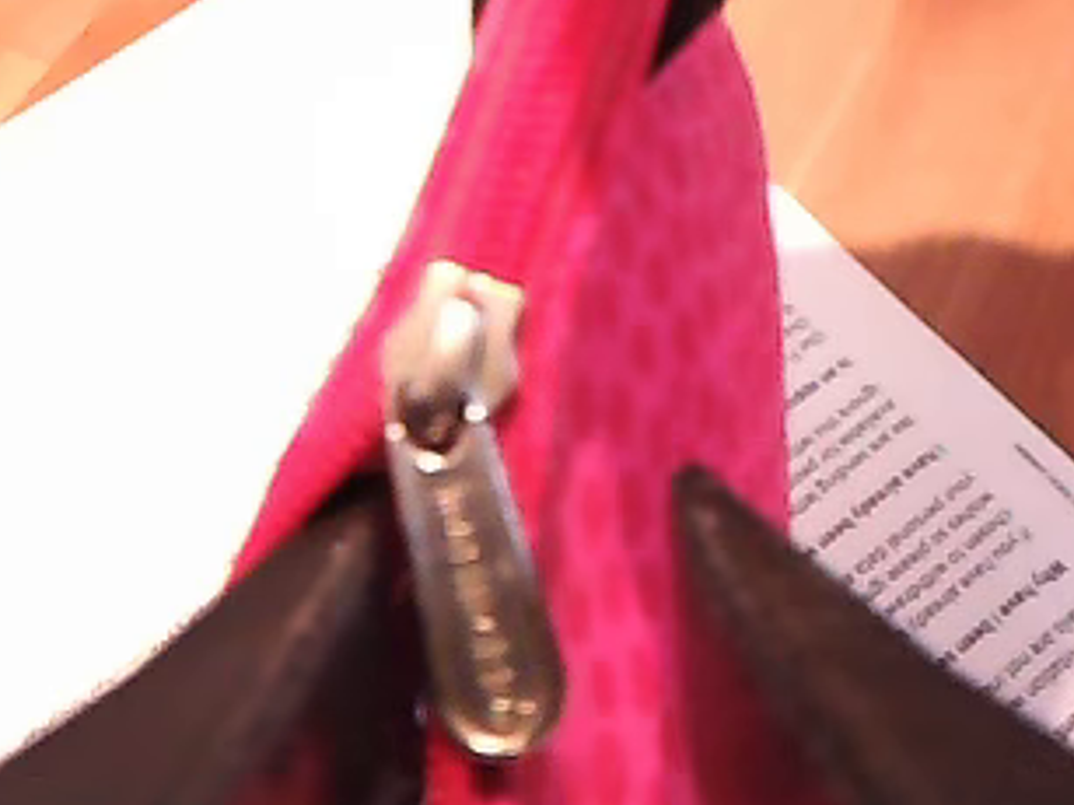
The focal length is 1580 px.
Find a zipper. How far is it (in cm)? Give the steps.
Location: (453, 348)
Endpoints: (441, 260), (496, 758)
Apparent size = sqrt((496 - 441)^2 + (758 - 260)^2) = 501 px
Actual size ≈ 3.5 cm
Distance = focal length * actual size / apparent size = 1580 * 3.5 / 501 = 11.0 cm
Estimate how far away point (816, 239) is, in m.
0.34
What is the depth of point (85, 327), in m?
0.36
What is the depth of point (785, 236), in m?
0.34
